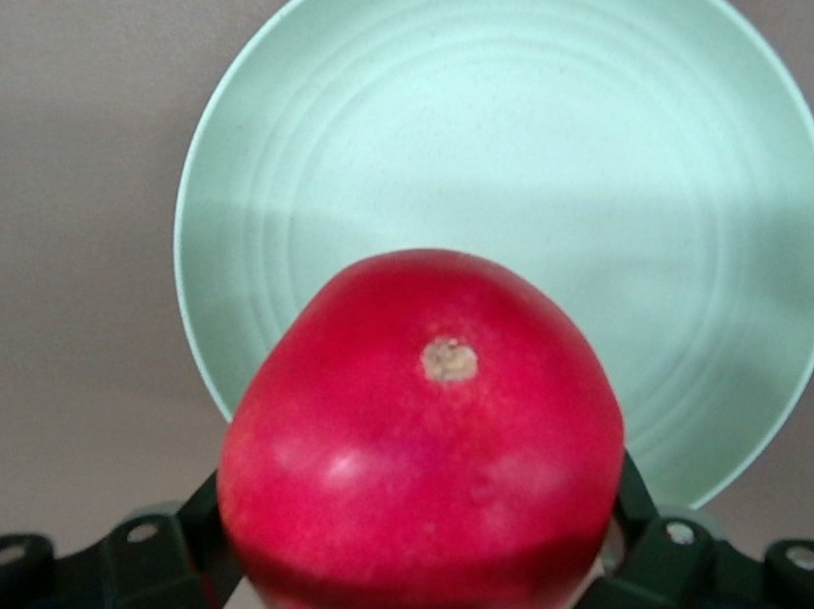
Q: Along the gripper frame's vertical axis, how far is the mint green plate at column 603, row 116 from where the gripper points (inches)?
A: Up 3.7 inches
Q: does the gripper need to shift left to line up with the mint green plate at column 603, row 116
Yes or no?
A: No
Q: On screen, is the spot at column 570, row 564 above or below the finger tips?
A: Below
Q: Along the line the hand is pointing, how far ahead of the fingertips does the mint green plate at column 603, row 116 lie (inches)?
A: 2.6 inches
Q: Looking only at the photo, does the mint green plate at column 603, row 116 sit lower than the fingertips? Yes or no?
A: No
